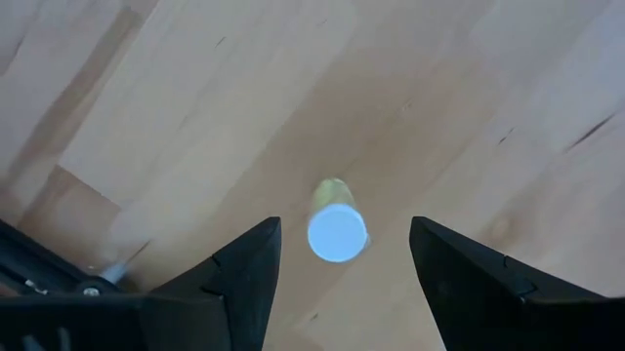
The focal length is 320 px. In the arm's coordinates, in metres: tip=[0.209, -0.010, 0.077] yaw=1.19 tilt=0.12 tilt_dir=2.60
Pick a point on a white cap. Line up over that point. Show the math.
White cap: pixel (337, 228)
Going straight down, the gripper lands at: (335, 199)
Offset right in the image ≈ 0.001 m
Offset up in the image ≈ -0.013 m
Image right, in the arm's axes = (cos(yaw), sin(yaw)) = (cos(1.19), sin(1.19)) = (0.372, 0.928)
Image up, in the arm's axes = (-sin(yaw), cos(yaw)) = (-0.928, 0.372)
Move = offset right · image right + offset up · image up = 0.001 · (0.372, 0.928) + (-0.013) · (-0.928, 0.372) = (0.012, -0.004) m
New position = tip + move = (0.209, -0.010) + (0.012, -0.004) = (0.221, -0.014) m
Length of the move = √(0.012² + (-0.004)²) = 0.013 m
Lined up already (within 0.02 m)? 0.013 < 0.02, so yes
